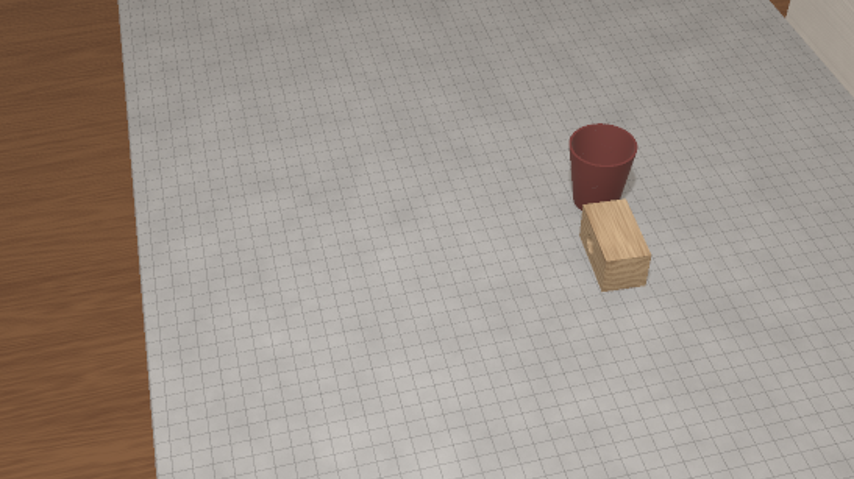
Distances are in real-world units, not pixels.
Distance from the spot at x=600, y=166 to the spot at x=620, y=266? 0.118 meters
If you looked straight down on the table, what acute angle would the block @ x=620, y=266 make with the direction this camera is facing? 9°
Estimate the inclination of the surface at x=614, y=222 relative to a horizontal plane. 0°
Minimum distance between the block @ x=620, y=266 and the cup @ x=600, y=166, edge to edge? 0.021 meters
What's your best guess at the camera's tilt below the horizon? 44°
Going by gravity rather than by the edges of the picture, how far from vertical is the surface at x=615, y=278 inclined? 0°
